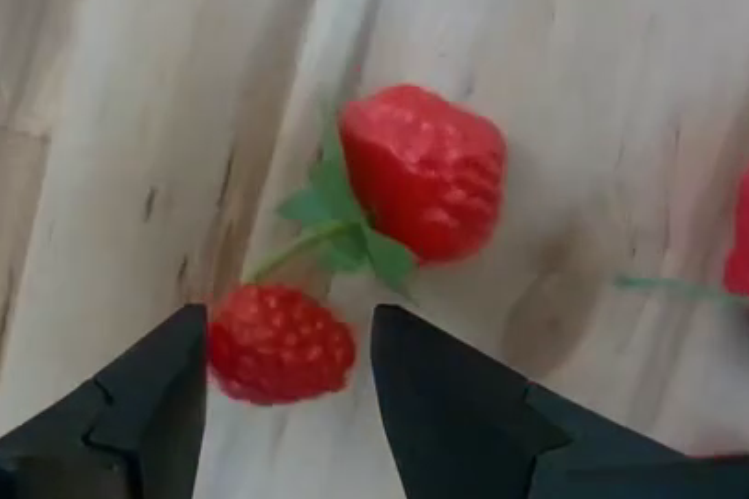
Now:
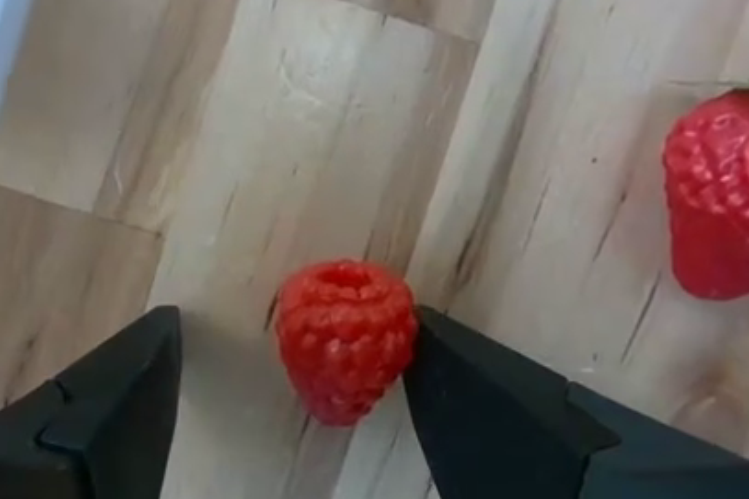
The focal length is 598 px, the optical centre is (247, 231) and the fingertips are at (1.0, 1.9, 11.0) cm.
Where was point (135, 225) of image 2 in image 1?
[23, 131]
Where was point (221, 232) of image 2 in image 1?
[99, 136]
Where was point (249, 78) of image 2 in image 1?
out of view
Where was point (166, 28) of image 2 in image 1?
out of view
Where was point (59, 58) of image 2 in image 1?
out of view
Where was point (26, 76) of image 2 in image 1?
out of view
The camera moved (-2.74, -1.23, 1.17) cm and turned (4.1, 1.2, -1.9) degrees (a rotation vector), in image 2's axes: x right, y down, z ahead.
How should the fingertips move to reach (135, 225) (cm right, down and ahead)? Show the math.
Match in image 1: (23, 131)
Lens distortion: small
Without the rotation = (23, 131) rotated by (-4.1, -1.2, 1.9) degrees = (14, 166)
Disparity in x = 14 - 135 = -121 px
Pixels from centre = 14 - 247 = -233 px
Depth = (focal length · move right - pixels from centre · move ahead) / disparity = (598 · (-2.74) - (-233) · 1.17) / (-121) = (-1638.52 - (-272.61)) / (-121) = -1365.91 / (-121) = 11.3 cm
Right of the camera = (x - centre x) · depth / focal length = (135 - 247) · 11.3 / 598 = -2.1 cm
Down from the camera = (y - centre y) · depth / focal length = (225 - 231) · 11.3 / 598 = -0.1 cm
Offset = (right, down, depth) - fingertips = (-2.1, -0.1, 11.3) - (1.0, 1.9, 11.0) = (-3.1, -2.0, 0.3) cm
Between the fingers? maybe
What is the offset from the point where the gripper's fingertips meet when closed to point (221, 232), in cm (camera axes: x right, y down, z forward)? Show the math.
Match in image 1: (99, 136)
Lens distortion: small
Without the rotation = (99, 136) rotated by (-4.1, -1.2, 1.9) degrees = (90, 174)
Disparity in x = 90 - 221 = -131 px
Pixels from centre = 90 - 247 = -157 px
Depth = (focal length · move right - pixels from centre · move ahead) / disparity = (598 · (-2.74) - (-157) · 1.17) / (-131) = (-1638.52 - (-183.69)) / (-131) = -1454.83 / (-131) = 11.1 cm
Right of the camera = (x - centre x) · depth / focal length = (221 - 247) · 11.1 / 598 = -0.5 cm
Down from the camera = (y - centre y) · depth / focal length = (232 - 231) · 11.1 / 598 = 0.0 cm
Offset = (right, down, depth) - fingertips = (-0.5, 0.0, 11.1) - (1.0, 1.9, 11.0) = (-1.5, -1.9, 0.1) cm
Between the fingers? maybe
